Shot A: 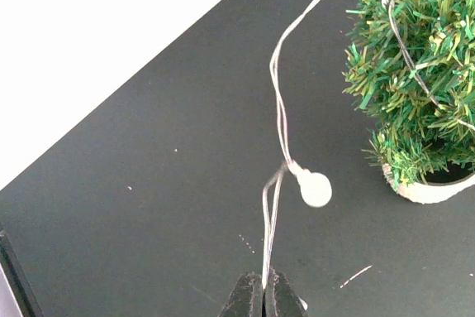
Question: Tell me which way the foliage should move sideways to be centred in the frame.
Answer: left

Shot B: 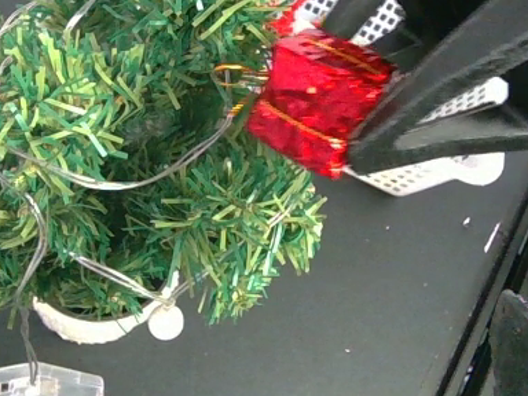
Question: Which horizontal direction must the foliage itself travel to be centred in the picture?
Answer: right

